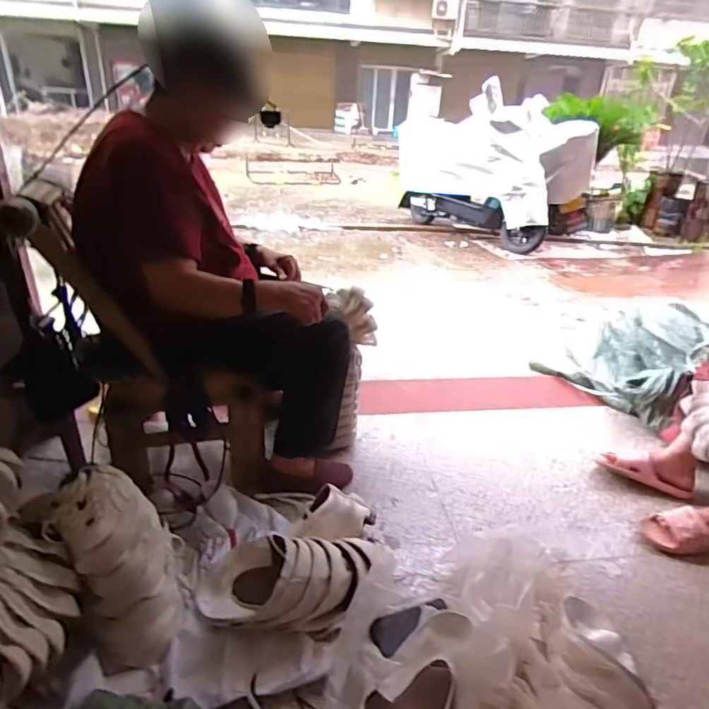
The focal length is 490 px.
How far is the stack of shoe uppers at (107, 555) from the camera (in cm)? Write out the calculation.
Endpoints: (85, 468), (157, 664)
Actual span ≈ 38.0 cm
Apparent span = sqrt((157 - 85)^2 + (664 - 468)^2) = 209 px
Distance from the camera = focal length * actual span / apparent span = 490 * 38.0 / 209 = 89.1 cm
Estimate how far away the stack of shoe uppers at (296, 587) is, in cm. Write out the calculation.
Endpoints: (196, 606), (388, 553)
Actual span ≈ 37.7 cm
Apparent span = sqrt((388 - 196)^2 + (606 - 553)^2) = 199 px
Distance from the camera = focal length * actual span / apparent span = 490 * 37.7 / 199 = 92.8 cm
